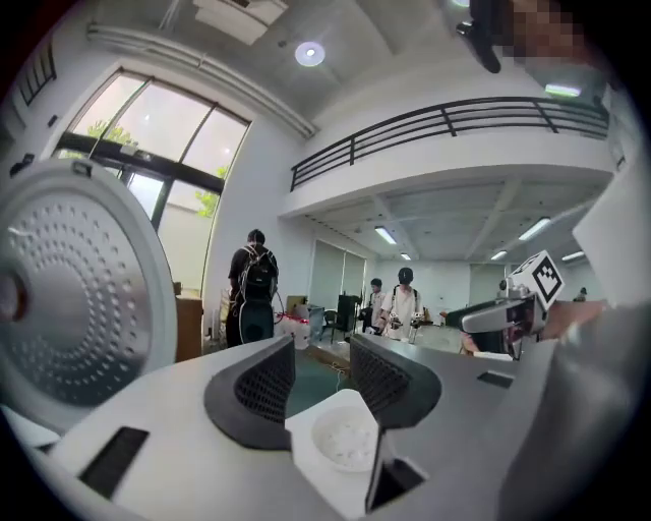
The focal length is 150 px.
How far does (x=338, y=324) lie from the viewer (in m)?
4.234

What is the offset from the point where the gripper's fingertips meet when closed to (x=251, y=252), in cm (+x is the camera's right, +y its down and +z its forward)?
(-65.9, -12.7, 126.4)

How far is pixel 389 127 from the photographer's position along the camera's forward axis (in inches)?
75.02

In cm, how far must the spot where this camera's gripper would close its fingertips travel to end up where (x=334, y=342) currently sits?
374.2

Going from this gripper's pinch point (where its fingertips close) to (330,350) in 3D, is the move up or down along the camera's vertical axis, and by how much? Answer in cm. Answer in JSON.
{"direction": "down", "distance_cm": 180.7}

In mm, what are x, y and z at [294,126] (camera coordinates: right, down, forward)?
(-661, -3376, 3107)

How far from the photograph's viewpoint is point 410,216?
2.814 metres

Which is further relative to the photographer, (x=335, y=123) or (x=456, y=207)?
(x=335, y=123)

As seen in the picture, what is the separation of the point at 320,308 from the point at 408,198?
285.4 centimetres

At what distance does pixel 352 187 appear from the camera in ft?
6.467

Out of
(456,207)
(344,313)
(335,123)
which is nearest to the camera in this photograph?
(456,207)

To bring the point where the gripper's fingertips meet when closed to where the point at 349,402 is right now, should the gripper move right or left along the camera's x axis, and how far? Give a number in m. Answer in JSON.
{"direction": "right", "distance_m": 0.094}

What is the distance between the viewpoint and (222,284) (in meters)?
2.333

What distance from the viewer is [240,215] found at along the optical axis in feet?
8.418

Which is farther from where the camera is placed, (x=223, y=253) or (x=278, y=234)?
(x=278, y=234)

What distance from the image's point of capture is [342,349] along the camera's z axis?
2987mm

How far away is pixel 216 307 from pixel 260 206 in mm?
2059

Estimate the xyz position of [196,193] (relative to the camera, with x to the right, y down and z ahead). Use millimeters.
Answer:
(-2216, -1199, 2177)

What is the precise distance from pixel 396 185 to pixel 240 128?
11.584 feet

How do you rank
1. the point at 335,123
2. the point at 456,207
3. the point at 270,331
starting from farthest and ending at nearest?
the point at 335,123, the point at 456,207, the point at 270,331

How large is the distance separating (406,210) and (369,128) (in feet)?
5.323

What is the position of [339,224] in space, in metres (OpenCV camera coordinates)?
(0.487, -0.966, 3.987)

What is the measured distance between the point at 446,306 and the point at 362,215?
466.0cm

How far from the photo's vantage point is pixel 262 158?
9.188 feet

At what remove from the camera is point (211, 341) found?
1.911 meters

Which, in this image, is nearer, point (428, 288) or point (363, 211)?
point (363, 211)

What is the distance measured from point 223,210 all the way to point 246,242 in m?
0.716
